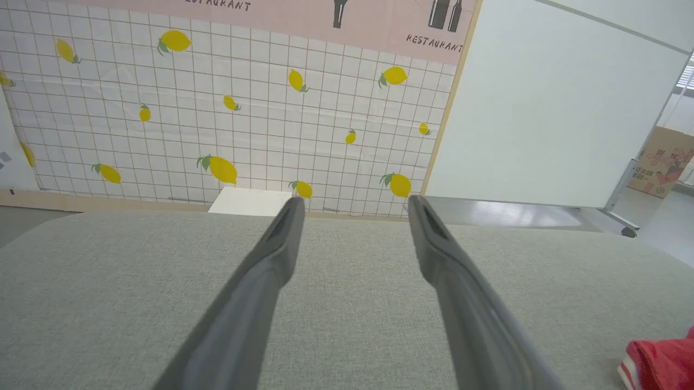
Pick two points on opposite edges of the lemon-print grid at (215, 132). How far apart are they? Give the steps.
True span ≈ 54.0 cm
Endpoints: (207, 202), (228, 26)
Span in the image = √((228 − 207)² + (202 − 26)²) = 177 px
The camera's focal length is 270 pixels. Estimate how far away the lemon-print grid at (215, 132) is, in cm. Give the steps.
Depth = focal length × true span ÷ span in the image = 270 × 54.0 ÷ 177 = 82.4 cm
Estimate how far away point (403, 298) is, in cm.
27.1
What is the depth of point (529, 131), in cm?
113.1
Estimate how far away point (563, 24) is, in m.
0.951
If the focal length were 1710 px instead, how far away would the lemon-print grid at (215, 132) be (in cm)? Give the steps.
Depth = focal length × true span ÷ span in the image = 1710 × 54.0 ÷ 177 = 521.7 cm
